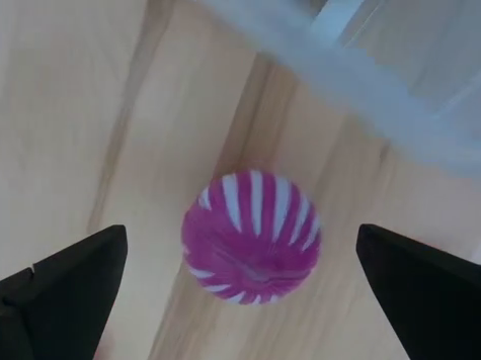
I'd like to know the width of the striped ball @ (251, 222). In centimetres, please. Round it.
roughly 6 centimetres
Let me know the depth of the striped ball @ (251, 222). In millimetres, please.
About 124 millimetres.
